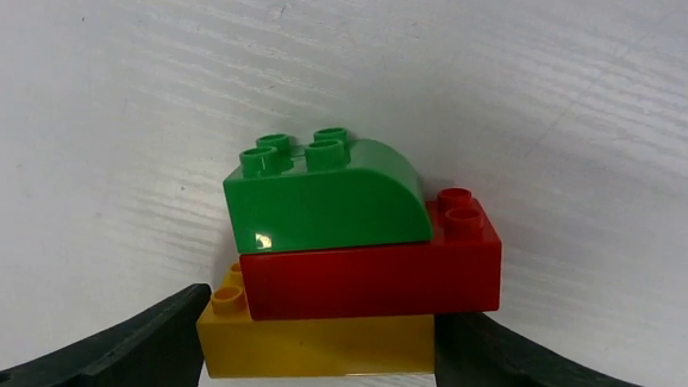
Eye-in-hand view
<question>hmm, the red lego near x=448, y=274... left of my hand or right?</question>
<answer>Right.</answer>
<question>How far away is the green brick near x=339, y=191 from the hand's fingertips, in inches? No need to be exact.</question>
<answer>Roughly 2 inches.</answer>
